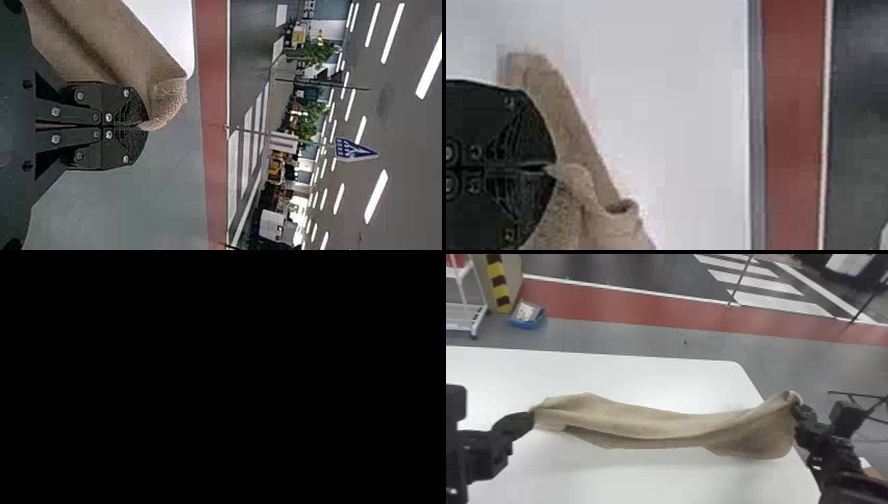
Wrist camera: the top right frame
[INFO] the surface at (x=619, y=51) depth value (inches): 15.3
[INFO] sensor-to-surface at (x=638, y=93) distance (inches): 16.1
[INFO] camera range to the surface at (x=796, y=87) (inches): 102.8
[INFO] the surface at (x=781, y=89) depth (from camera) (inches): 96.9
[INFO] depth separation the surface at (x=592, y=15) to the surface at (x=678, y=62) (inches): 3.1
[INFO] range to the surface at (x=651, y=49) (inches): 16.4
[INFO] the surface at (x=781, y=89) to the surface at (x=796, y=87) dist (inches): 7.7
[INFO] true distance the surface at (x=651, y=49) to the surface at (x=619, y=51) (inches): 1.5
